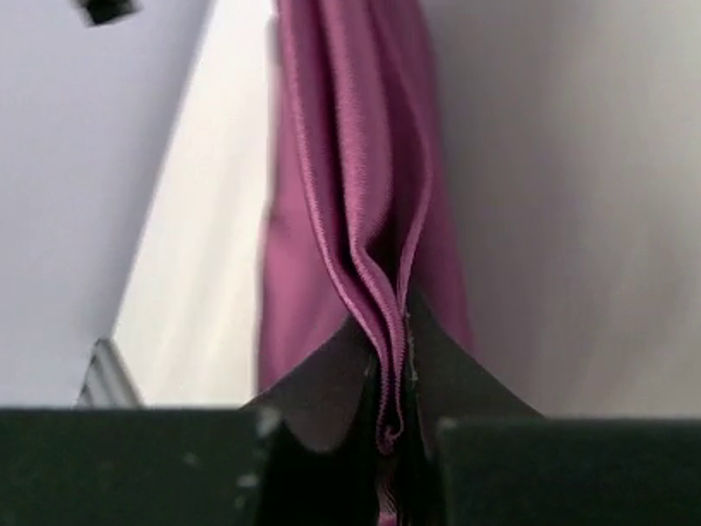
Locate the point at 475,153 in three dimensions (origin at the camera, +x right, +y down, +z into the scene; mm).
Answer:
(49, -43, 259)

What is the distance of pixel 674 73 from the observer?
0.627ft

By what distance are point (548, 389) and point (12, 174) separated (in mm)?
498

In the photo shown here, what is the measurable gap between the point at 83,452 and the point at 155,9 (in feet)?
1.975

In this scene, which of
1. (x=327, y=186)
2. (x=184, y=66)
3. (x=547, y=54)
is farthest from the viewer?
(x=184, y=66)

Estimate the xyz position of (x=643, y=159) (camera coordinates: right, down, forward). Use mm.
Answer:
(88, -31, 194)

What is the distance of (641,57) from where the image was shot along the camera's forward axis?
0.662 feet

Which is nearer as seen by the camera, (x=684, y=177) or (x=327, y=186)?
(x=327, y=186)

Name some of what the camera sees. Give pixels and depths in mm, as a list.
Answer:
- napkin [349,102]: 133 mm

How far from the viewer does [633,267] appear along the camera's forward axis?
7.50 inches

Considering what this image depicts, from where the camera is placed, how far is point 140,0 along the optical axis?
563mm

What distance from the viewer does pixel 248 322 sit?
1.296 ft

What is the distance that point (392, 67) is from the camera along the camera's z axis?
0.141 meters

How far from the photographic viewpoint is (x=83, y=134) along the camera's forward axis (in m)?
0.576

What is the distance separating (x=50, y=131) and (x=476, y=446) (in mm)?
598

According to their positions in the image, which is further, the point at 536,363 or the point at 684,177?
the point at 536,363

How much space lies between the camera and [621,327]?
19.1 centimetres
